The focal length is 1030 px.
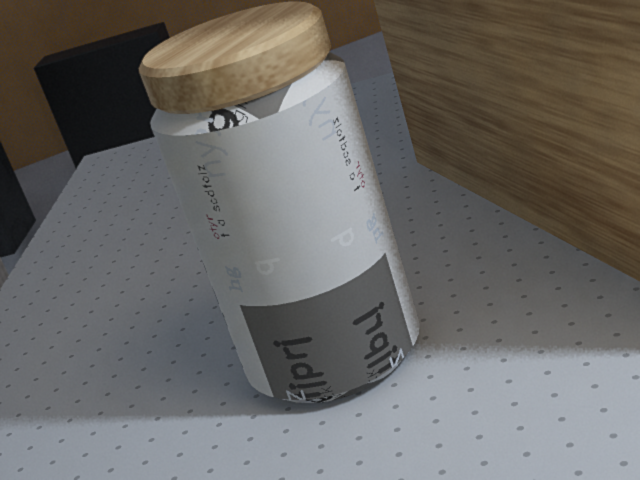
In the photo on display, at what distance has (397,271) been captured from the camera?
1.163 feet

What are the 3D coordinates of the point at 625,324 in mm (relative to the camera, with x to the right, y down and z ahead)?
(103, 28, 348)

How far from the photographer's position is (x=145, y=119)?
3.53 m

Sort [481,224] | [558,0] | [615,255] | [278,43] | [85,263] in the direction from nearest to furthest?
[278,43], [558,0], [615,255], [481,224], [85,263]

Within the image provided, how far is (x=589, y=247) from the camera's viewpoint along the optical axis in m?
0.39

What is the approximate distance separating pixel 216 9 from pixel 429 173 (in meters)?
3.52

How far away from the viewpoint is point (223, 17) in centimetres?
35.3

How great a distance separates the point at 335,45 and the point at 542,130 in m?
3.77

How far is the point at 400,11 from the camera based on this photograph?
46.6 cm

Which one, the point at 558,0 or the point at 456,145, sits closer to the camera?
the point at 558,0

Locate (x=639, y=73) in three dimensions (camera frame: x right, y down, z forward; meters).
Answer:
(0.098, -0.051, 0.317)

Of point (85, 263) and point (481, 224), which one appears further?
point (85, 263)

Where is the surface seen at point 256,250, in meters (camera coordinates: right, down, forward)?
(-0.020, 0.003, 0.327)

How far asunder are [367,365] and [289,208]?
6.4cm

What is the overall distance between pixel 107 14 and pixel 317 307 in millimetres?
3630

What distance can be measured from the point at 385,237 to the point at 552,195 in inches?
3.55

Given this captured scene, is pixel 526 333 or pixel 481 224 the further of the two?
pixel 481 224

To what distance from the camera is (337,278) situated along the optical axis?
33.3cm

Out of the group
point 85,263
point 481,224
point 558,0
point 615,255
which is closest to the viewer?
point 558,0

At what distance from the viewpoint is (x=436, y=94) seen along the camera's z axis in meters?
0.47

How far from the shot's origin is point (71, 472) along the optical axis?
36.4 centimetres

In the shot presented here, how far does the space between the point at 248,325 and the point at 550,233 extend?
5.56 inches

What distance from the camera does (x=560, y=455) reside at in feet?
0.98
